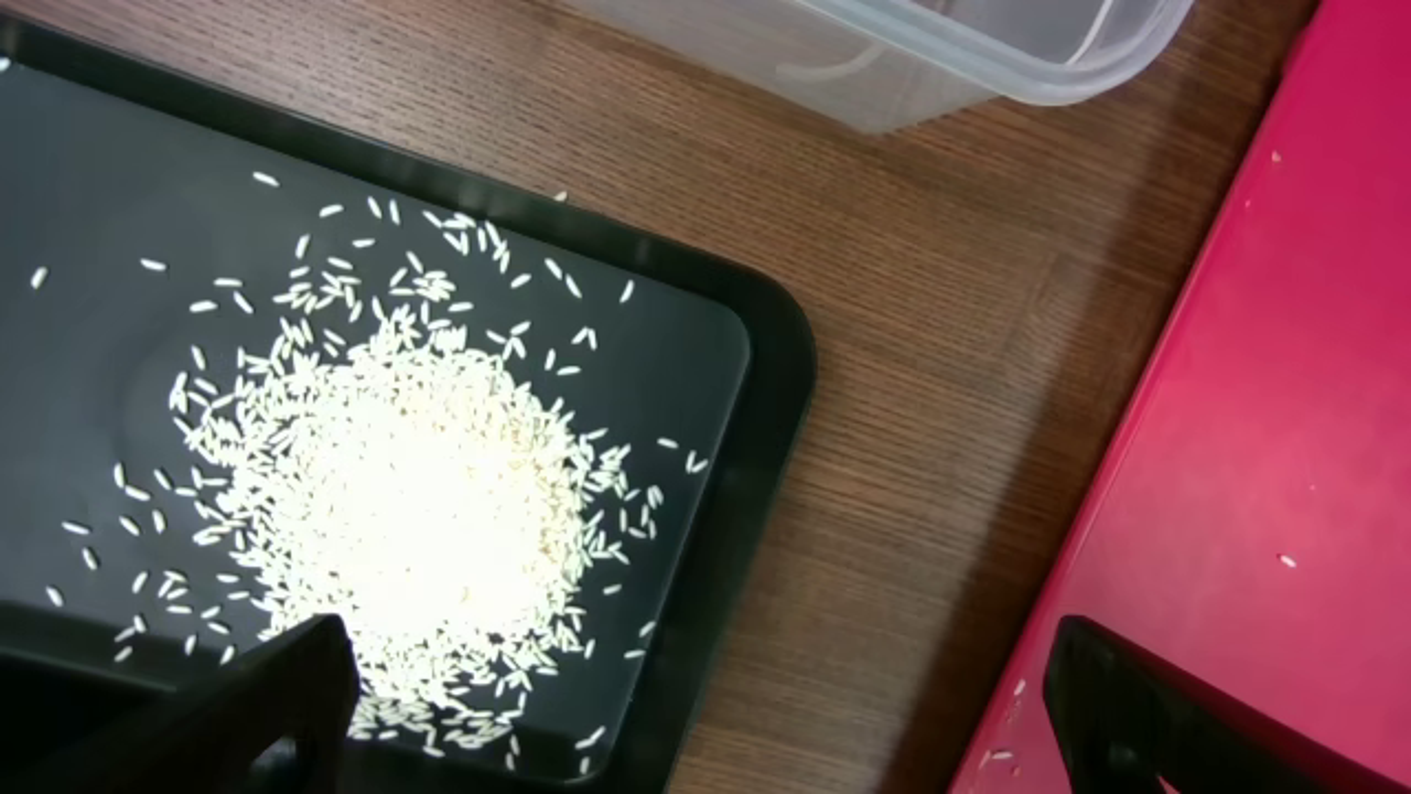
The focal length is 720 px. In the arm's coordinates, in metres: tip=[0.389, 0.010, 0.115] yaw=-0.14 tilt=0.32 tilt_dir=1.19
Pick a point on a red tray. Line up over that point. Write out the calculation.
Red tray: pixel (1279, 398)
Where the gripper would land: (670, 450)
Gap right in the image ≈ 0.201 m
Gap up in the image ≈ 0.016 m
Image right, in the arm's axes = (cos(yaw), sin(yaw)) = (cos(-0.14), sin(-0.14)) = (0.990, -0.140)
Image up, in the arm's axes = (-sin(yaw), cos(yaw)) = (0.140, 0.990)
Move = gap right * image right + gap up * image up = 0.201 * (0.990, -0.140) + 0.016 * (0.140, 0.990) = (0.201, -0.012) m
Target = tip + move = (0.389, 0.010) + (0.201, -0.012) = (0.590, -0.002) m
Length of the move = sqrt(0.201^2 + (-0.012)^2) = 0.201 m
Lined up to begin with (within 0.02 m)? 0.201 >= 0.02, so no
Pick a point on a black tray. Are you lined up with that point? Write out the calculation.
Black tray: pixel (728, 331)
Where the gripper would land: (670, 450)
Gap right in the image ≈ 0.016 m
Gap up in the image ≈ 0.037 m
Image right, in the arm's axes = (cos(yaw), sin(yaw)) = (cos(-0.14), sin(-0.14)) = (0.990, -0.140)
Image up, in the arm's axes = (-sin(yaw), cos(yaw)) = (0.140, 0.990)
Move = gap right * image right + gap up * image up = 0.016 * (0.990, -0.140) + 0.037 * (0.140, 0.990) = (0.021, 0.034) m
Target = tip + move = (0.389, 0.010) + (0.021, 0.034) = (0.410, 0.044) m
Length of the move = sqrt(0.021^2 + 0.034^2) = 0.040 m
Lined up (within 0.02 m)? 0.040 >= 0.02, so no
